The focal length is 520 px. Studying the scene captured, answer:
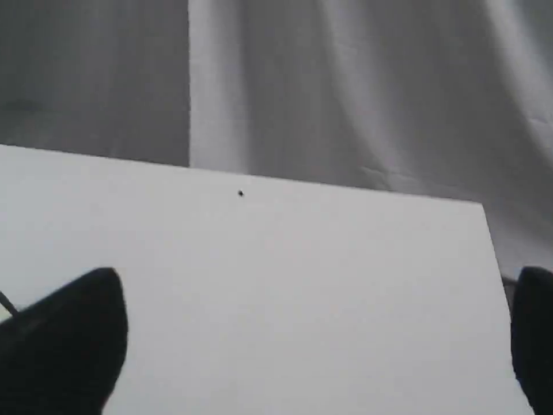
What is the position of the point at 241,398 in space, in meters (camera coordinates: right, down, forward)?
(-0.016, 0.090, 0.257)

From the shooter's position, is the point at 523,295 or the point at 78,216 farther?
the point at 78,216

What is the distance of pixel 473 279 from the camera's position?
0.315m

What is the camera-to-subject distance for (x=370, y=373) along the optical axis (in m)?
0.267

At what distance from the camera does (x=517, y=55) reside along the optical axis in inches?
28.76

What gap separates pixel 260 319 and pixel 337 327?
42 millimetres

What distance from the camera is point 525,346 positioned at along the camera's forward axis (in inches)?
4.35

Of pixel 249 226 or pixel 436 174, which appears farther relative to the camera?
pixel 436 174

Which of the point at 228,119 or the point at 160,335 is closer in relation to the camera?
the point at 160,335

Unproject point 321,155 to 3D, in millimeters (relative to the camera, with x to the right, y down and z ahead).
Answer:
(86, -99, 995)

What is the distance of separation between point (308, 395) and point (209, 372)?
0.050m

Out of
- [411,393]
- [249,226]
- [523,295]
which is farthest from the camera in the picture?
[249,226]

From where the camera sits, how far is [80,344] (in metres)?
0.104

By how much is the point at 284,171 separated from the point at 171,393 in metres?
0.824

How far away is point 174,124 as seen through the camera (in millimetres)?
1080

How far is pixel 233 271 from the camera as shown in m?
0.317

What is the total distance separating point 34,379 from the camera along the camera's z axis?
89 mm

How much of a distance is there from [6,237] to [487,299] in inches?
11.54

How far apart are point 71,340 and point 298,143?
3.011 feet

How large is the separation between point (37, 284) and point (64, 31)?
3.022 ft

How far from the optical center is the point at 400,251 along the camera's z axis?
0.332 meters

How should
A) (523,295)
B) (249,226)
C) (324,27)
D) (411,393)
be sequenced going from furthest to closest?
(324,27)
(249,226)
(411,393)
(523,295)

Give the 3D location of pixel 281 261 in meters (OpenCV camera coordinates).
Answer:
(0.003, 0.033, 0.323)
